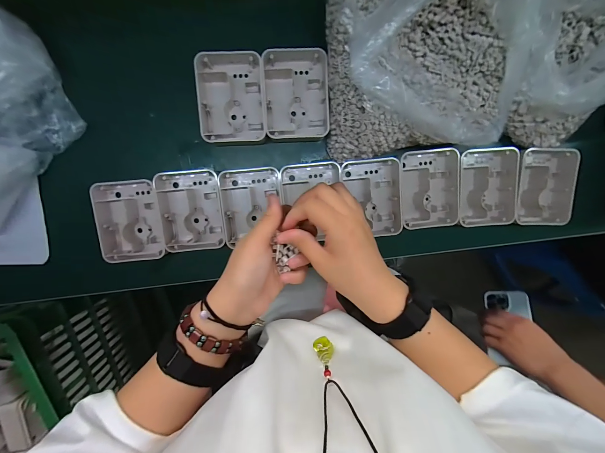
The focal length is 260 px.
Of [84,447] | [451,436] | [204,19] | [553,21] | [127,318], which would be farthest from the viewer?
[127,318]

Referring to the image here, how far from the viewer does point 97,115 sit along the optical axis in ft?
1.387

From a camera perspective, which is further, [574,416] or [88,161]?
[88,161]

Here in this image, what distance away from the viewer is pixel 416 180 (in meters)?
0.461

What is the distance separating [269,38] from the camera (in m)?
0.588

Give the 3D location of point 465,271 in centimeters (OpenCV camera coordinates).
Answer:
(74.3, 20.6, 119.6)

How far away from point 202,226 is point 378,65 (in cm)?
36.4

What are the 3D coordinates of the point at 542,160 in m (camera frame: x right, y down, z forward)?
(0.422, -0.116, 0.460)

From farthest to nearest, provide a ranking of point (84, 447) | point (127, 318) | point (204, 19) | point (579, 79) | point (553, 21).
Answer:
1. point (127, 318)
2. point (204, 19)
3. point (579, 79)
4. point (553, 21)
5. point (84, 447)

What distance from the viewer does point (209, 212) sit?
454 millimetres

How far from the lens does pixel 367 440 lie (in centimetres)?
16.0

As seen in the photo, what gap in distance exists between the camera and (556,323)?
1483 mm

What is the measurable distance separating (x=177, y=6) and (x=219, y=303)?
572mm

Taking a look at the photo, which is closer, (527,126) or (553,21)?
(553,21)

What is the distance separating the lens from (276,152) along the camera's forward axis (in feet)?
1.459

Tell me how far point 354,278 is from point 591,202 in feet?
1.997

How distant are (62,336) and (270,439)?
541 mm

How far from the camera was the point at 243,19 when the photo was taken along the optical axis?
0.555 m

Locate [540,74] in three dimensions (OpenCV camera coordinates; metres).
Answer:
(0.327, -0.209, 0.361)

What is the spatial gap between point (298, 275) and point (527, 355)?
0.455m

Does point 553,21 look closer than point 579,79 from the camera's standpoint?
Yes

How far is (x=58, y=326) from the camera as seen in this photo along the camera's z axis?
48.4 cm

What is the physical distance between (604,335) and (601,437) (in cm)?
178.0
